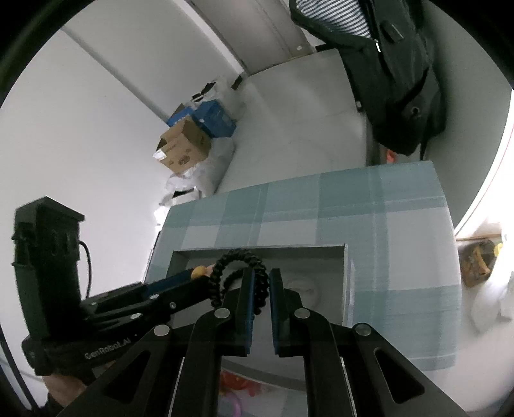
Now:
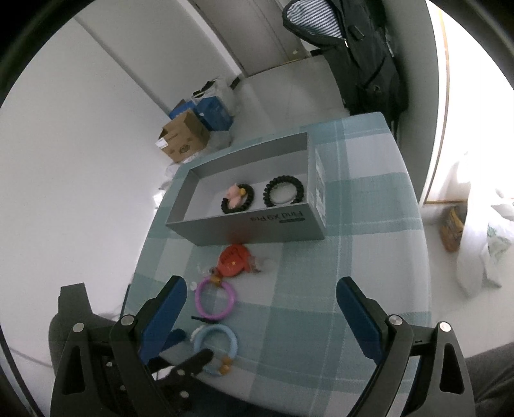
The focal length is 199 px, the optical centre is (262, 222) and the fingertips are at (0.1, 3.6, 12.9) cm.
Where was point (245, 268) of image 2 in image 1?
[251, 391]
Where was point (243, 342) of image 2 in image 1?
out of view
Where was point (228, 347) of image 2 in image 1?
out of view
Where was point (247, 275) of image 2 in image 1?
[253, 397]
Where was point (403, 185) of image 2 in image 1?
[451, 306]
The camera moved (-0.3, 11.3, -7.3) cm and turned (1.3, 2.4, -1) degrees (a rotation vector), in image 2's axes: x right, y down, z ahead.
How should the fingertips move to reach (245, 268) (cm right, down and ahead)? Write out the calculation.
In image 1: (251, 391)
Lens distortion: too large to triangulate
Depth ~ 20.6 cm
Right of the camera = (x - centre x) * depth / focal length = (245 - 262) * 20.6 / 199 = -1.8 cm
Down from the camera = (y - centre y) * depth / focal length = (268 - 222) * 20.6 / 199 = 4.8 cm
Offset = (right, down, depth) - fingertips = (-1.8, 4.8, 20.6) - (0.1, 3.6, 12.9) = (-1.9, 1.2, 7.7) cm
Would the fingertips close on that exact spot? no
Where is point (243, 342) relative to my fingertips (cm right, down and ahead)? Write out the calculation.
In image 1: out of view, so can't triangulate
Depth ~ 17.3 cm
Right of the camera ~ -1.9 cm
Down from the camera ~ 12.0 cm
Offset = (right, down, depth) - fingertips = (-1.9, 12.0, 17.3) - (0.1, 3.6, 12.9) = (-2.0, 8.4, 4.4) cm
Would the fingertips close on that exact spot? no
